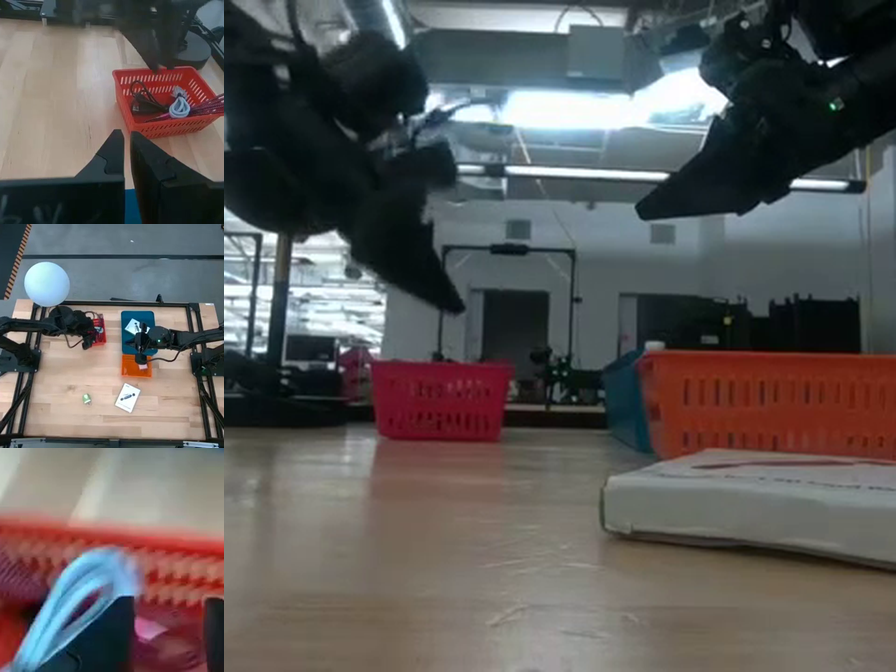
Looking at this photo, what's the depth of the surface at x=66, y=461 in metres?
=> Roughly 0.256 m
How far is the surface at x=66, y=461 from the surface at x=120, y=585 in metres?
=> Roughly 0.115 m
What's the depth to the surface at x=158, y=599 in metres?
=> Roughly 0.201 m
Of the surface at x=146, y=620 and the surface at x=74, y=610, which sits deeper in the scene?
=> The surface at x=146, y=620
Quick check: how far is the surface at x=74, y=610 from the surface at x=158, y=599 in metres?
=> Roughly 0.047 m
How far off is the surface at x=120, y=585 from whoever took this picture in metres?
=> Roughly 0.170 m
